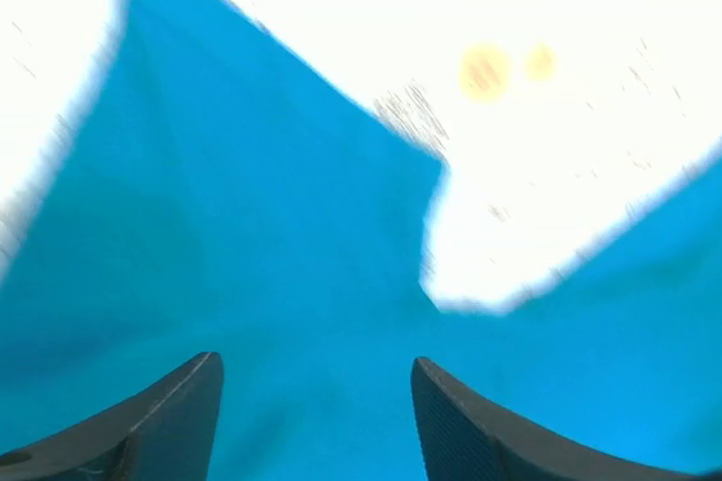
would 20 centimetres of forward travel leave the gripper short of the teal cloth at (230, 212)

No

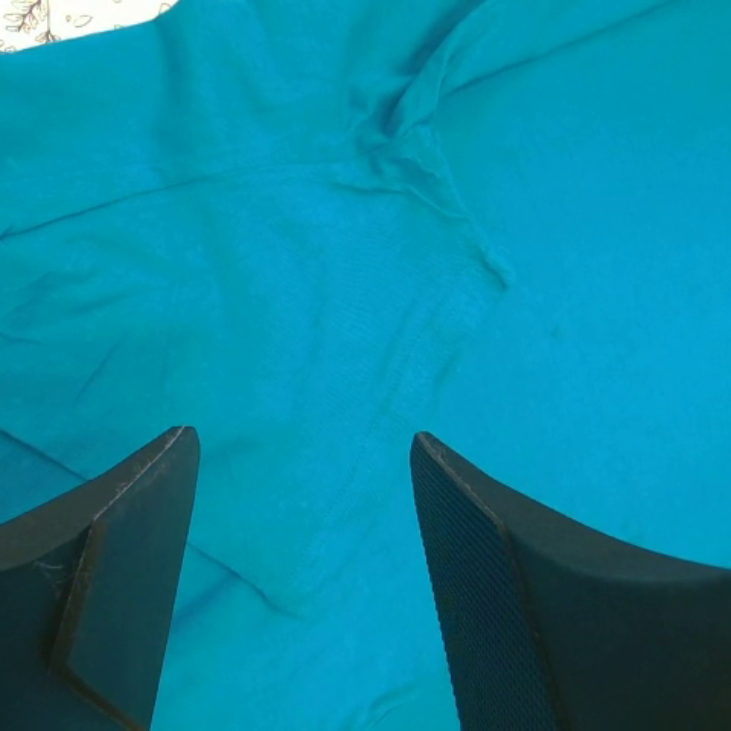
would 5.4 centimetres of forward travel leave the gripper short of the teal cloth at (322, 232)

Yes

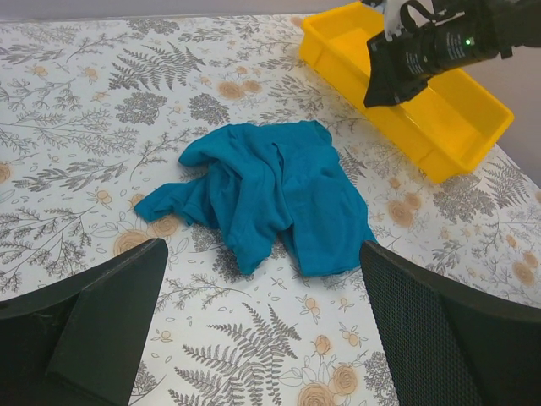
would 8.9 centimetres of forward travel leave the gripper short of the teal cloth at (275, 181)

Yes

